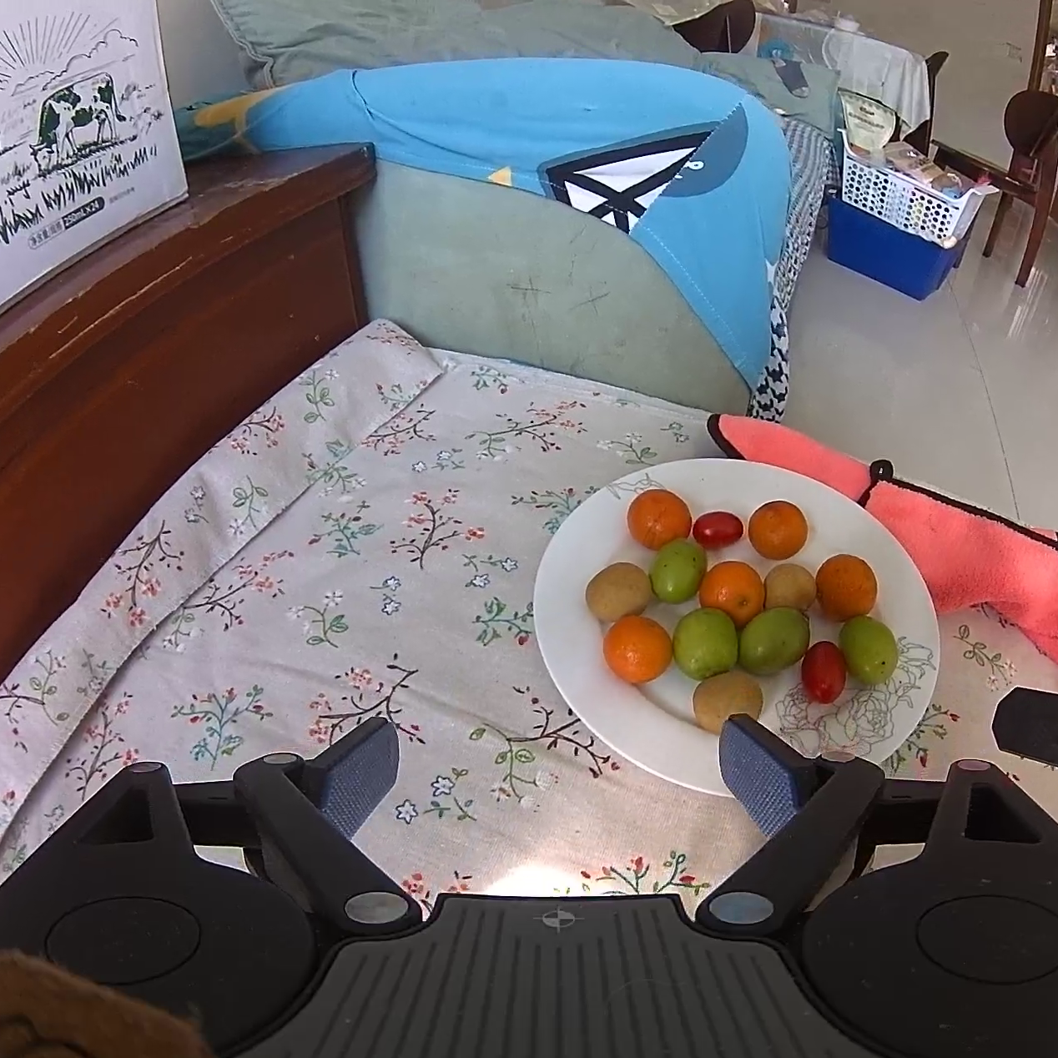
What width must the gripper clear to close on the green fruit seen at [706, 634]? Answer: 3.0 centimeters
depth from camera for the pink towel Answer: 29.4 centimeters
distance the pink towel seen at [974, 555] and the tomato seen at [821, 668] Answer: 13.1 centimeters
